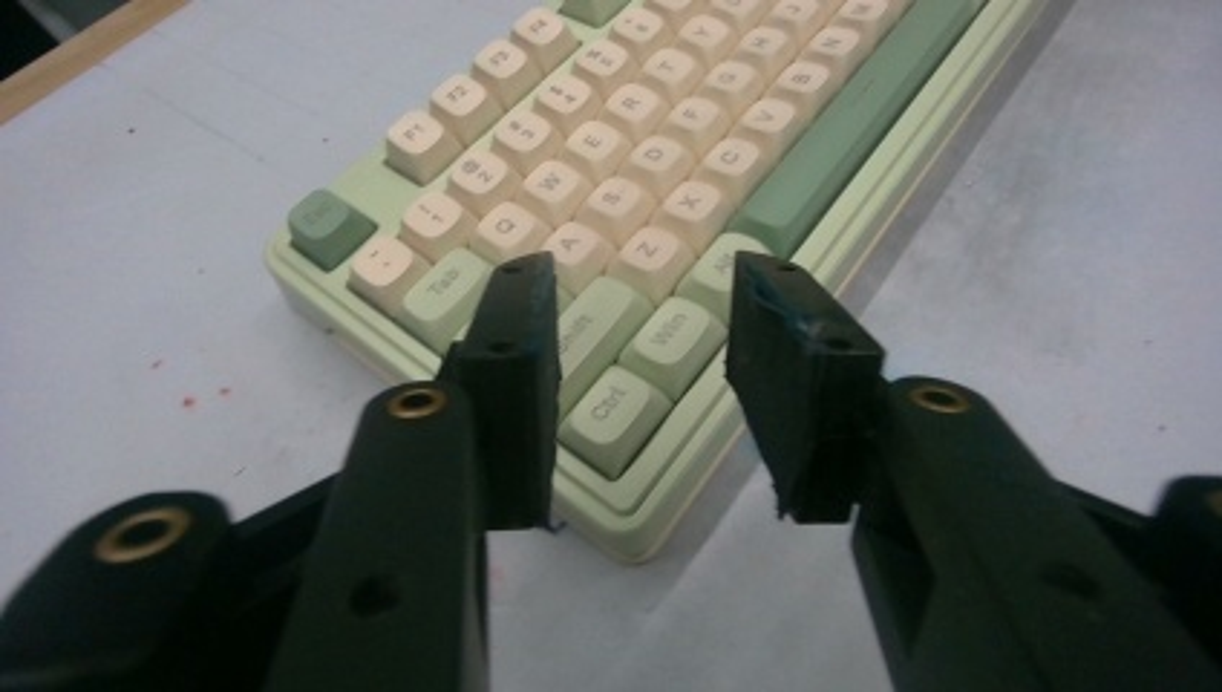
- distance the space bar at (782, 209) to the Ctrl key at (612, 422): 7cm
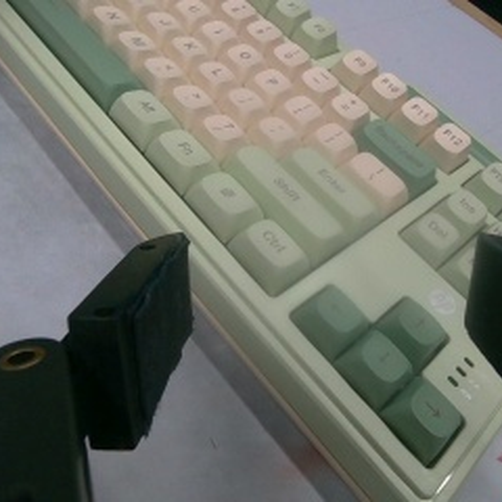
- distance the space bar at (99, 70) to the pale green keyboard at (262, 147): 7cm
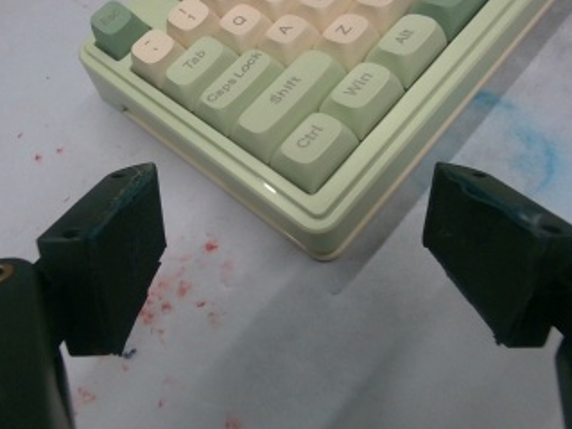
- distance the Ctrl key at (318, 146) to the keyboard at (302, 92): 2cm
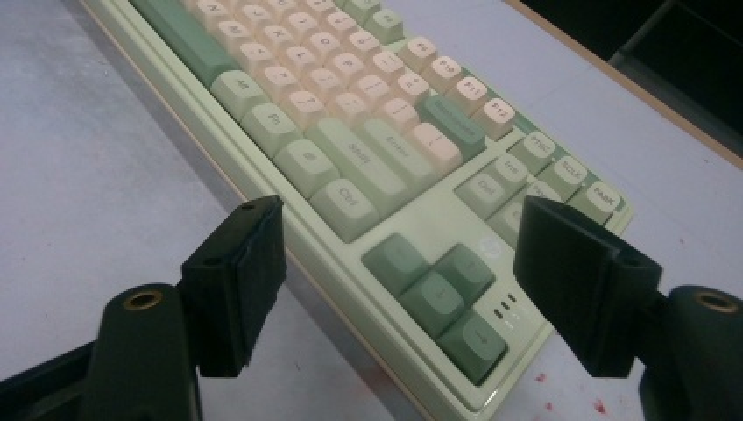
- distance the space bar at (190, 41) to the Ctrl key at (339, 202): 10cm
